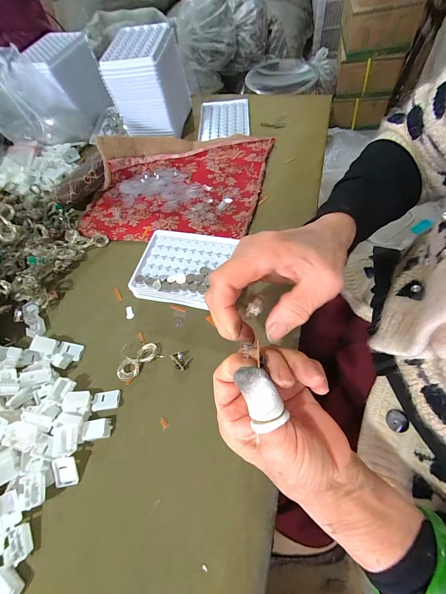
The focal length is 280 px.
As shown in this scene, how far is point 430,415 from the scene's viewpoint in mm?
226

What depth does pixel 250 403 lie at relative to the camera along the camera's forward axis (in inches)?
7.26

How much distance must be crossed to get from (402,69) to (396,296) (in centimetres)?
191.1

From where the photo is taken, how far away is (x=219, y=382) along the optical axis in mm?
210

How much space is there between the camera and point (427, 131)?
0.26 meters

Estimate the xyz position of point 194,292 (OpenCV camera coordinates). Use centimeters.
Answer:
(-3.4, -0.6, 32.4)

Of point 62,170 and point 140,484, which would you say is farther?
point 62,170

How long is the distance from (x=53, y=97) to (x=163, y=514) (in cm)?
66.6

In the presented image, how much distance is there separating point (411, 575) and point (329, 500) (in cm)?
6.9

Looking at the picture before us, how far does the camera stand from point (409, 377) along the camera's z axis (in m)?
0.24

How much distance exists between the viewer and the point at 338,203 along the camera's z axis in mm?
302

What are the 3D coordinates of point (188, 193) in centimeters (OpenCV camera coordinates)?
(-5.4, -16.4, 43.7)

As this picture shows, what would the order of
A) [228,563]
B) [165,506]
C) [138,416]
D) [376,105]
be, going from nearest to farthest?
[228,563] → [165,506] → [138,416] → [376,105]

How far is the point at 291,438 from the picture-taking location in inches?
6.91

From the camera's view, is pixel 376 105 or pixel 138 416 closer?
pixel 138 416

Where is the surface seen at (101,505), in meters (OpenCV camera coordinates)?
(-0.113, 0.195, 0.257)

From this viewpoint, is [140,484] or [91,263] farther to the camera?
[91,263]

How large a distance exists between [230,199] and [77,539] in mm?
428

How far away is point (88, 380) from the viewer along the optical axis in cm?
31.7

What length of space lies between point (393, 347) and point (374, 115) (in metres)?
1.84

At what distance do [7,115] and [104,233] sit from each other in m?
0.33

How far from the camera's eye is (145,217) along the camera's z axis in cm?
42.4

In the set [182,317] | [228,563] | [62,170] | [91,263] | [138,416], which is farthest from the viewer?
[62,170]
